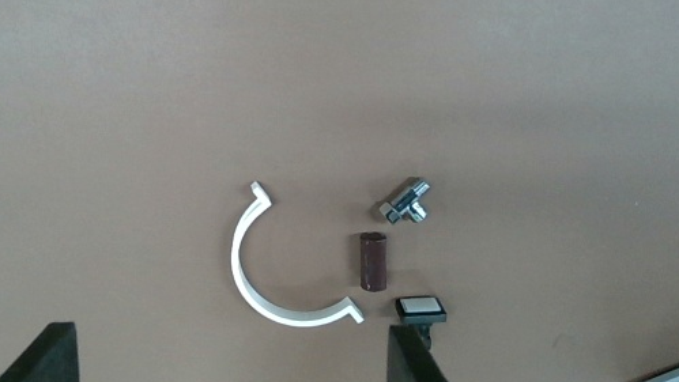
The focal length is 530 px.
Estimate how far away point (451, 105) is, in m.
0.576
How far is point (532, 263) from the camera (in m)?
0.610
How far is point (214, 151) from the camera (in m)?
0.583
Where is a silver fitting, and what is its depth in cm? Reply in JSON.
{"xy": [404, 204], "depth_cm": 57.5}
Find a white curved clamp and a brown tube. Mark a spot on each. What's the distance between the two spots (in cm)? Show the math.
White curved clamp: pixel (293, 318), depth ~ 60.0 cm
Brown tube: pixel (374, 279), depth ~ 58.3 cm
Gap in the image plane ~ 10.2 cm
Depth gap = 60.0 - 58.3 = 1.7 cm
Total distance = sqrt(gap in the image plane**2 + depth gap**2) = sqrt(10.2**2 + 1.7**2) = 10.3 cm
